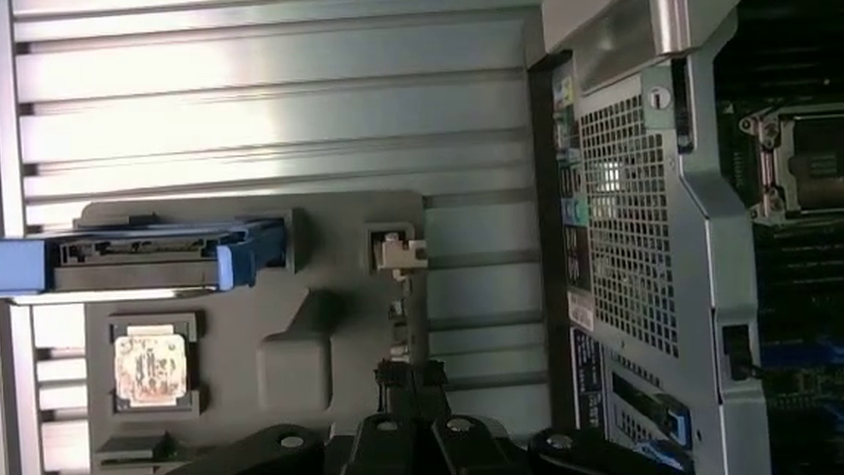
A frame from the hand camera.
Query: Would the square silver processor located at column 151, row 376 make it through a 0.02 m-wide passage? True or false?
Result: false
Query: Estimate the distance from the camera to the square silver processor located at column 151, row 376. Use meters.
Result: 0.348
